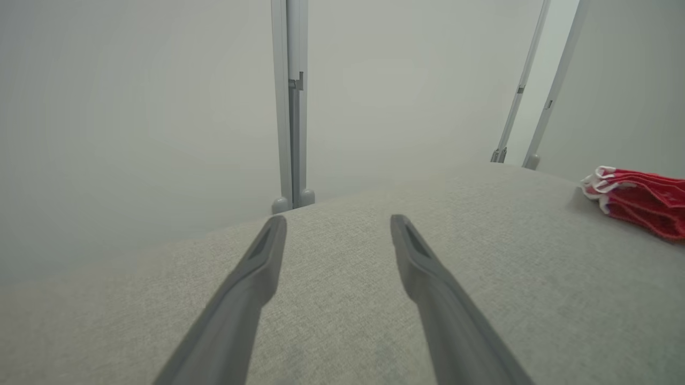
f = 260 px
Which has more distance from the camera: the spot at pixel (374, 248) or the spot at pixel (546, 207)? Return JSON. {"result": "spot at pixel (546, 207)"}
Can you tell how far the spot at pixel (584, 290) is from the camera (millimeters)? Return JSON. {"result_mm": 208}
closer to camera: the spot at pixel (356, 286) or the spot at pixel (441, 249)? Return JSON. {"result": "spot at pixel (356, 286)"}
Now find how far the spot at pixel (546, 207) is from the spot at pixel (147, 321). Answer in millimeters. Return JSON. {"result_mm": 450}
Camera distance of the spot at pixel (594, 189) (millimeters)? Return JSON. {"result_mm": 309}
What distance separates the spot at pixel (594, 189) from the spot at pixel (584, 290) (millimeters)? Return JSON. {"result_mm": 175}
Estimate how far from the lens the spot at pixel (147, 321) is. Answer in millimeters. Return JSON. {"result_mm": 162}
